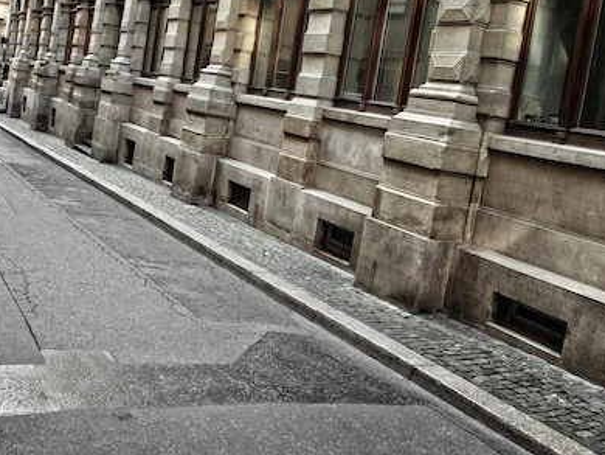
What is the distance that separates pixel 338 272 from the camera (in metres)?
9.96

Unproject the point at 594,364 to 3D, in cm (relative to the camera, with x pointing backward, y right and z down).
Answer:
(-670, 246, 114)

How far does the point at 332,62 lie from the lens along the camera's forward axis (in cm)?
1112

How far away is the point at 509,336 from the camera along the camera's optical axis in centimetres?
762

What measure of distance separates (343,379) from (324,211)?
4594 mm

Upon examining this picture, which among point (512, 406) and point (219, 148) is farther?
point (219, 148)

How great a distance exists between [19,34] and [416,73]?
29807mm

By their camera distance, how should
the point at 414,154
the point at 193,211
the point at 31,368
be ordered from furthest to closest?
the point at 193,211, the point at 414,154, the point at 31,368

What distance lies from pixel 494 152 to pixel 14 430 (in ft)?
18.3

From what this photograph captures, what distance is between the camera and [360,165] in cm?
1040

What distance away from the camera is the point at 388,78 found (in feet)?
34.1

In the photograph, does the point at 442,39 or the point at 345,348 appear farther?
the point at 442,39

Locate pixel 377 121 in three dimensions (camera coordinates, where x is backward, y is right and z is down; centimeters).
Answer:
(-1002, 96, -135)

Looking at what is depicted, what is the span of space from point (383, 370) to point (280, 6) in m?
8.34

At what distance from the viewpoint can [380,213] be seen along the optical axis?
894 centimetres

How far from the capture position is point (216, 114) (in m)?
13.9

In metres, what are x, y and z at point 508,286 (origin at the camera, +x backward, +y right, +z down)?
(-7.69, 1.99, 0.57)

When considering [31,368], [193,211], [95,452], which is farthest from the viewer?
[193,211]

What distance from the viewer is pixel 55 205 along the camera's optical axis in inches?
491

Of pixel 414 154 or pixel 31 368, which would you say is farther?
pixel 414 154

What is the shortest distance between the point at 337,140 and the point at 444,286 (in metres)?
3.27

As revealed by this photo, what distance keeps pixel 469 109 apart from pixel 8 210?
22.3 ft

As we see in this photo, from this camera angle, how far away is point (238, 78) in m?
14.0
